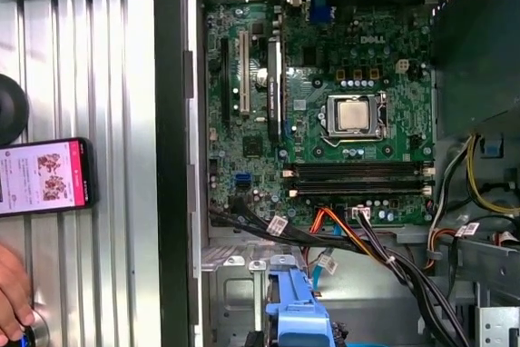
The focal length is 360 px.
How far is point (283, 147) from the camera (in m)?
0.392
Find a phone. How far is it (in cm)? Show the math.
Pixel: (34, 177)
Opposite edges: (35, 143), (41, 212)
Size in pixels = √((41 − 35)² + (212 − 143)²) = 69 px
Real size ≈ 7.7 cm
Depth = focal length × real size ÷ size in pixels = 360 × 7.7 ÷ 69 = 40.2 cm
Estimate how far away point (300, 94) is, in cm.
39.0
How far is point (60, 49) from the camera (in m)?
0.411
